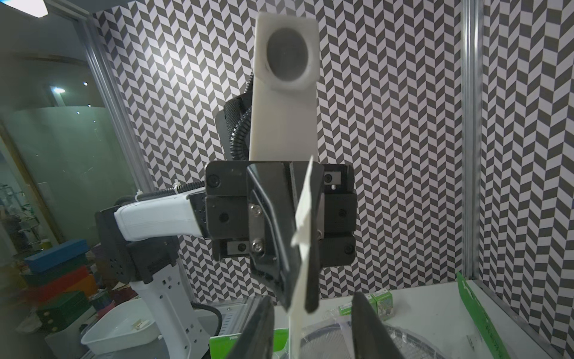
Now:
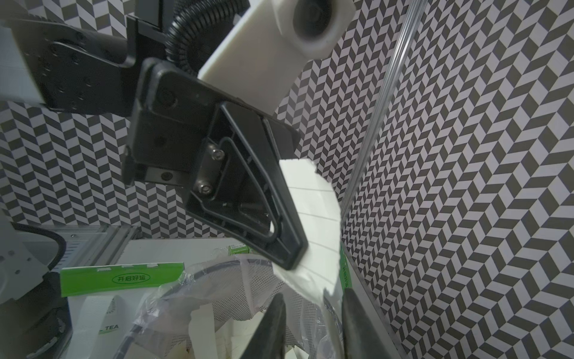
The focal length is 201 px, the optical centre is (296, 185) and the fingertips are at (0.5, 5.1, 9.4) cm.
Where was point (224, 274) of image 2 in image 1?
[326, 341]
